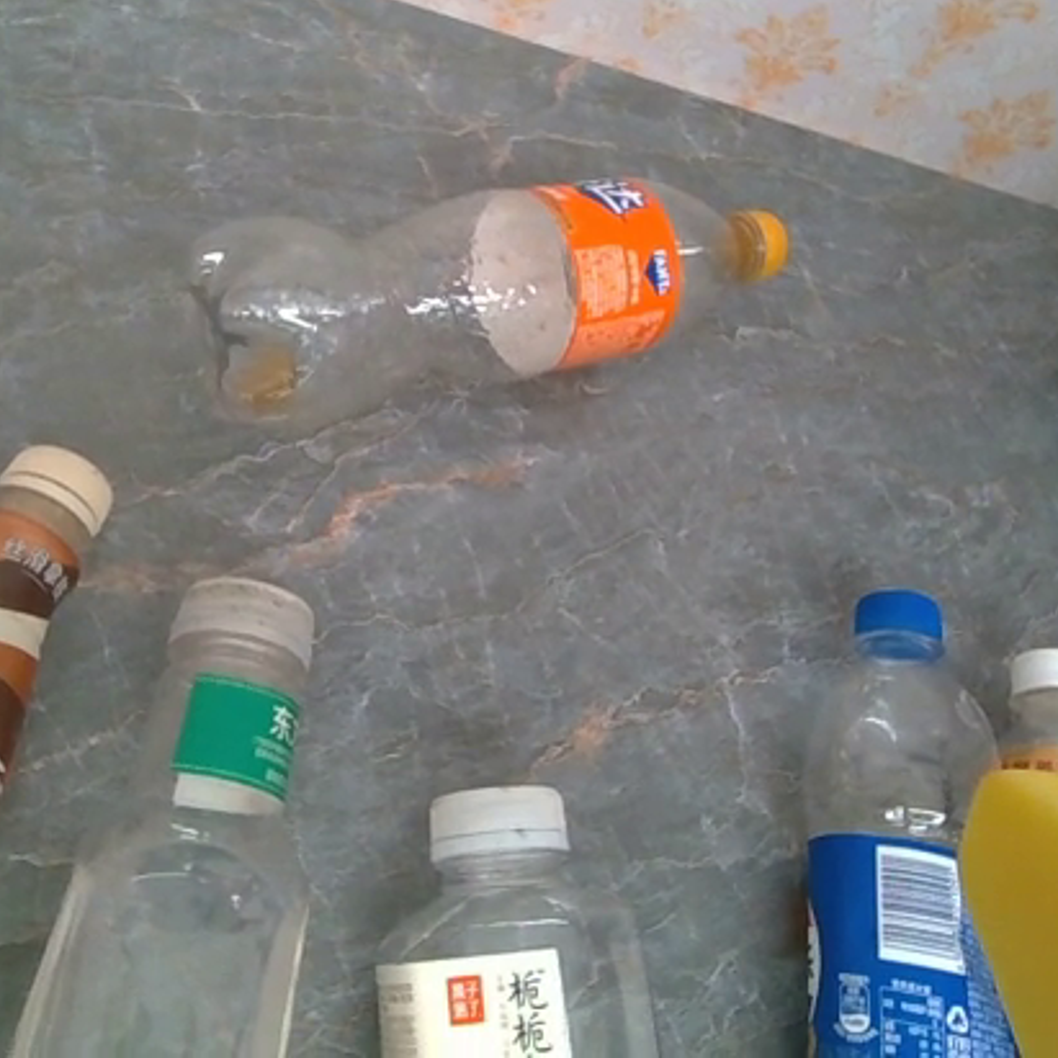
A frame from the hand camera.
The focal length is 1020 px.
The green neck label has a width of 0.030 meters.
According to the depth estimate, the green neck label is 0.263 meters from the camera.
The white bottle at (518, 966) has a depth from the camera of 0.262 meters.
